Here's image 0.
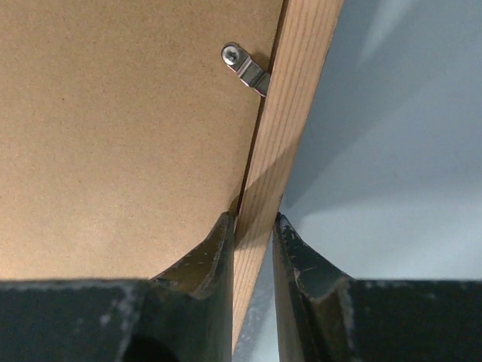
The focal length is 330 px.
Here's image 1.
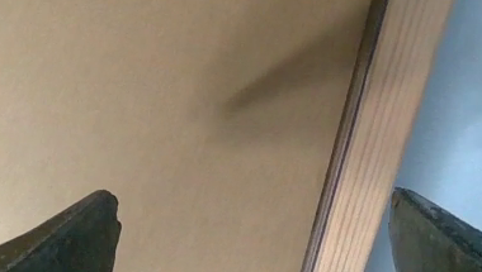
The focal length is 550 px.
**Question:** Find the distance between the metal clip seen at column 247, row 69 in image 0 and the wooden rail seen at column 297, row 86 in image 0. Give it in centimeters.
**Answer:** 2 cm

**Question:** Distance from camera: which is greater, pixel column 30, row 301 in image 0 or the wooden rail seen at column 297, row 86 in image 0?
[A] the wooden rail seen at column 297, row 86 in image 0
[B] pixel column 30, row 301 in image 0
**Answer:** A

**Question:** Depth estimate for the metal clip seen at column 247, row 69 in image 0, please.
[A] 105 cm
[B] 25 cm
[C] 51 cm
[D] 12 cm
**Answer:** D

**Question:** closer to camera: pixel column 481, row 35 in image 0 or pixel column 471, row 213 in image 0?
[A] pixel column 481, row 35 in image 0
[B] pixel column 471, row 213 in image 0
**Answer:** A

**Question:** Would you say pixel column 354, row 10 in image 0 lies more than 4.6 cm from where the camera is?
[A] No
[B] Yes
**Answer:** B

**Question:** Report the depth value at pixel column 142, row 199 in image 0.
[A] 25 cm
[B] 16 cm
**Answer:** B

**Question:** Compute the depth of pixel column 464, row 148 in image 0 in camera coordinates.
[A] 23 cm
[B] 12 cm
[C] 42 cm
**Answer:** B

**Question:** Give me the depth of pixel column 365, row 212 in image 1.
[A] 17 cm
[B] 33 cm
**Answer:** A

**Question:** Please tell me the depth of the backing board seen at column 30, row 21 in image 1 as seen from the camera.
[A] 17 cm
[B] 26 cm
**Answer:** A

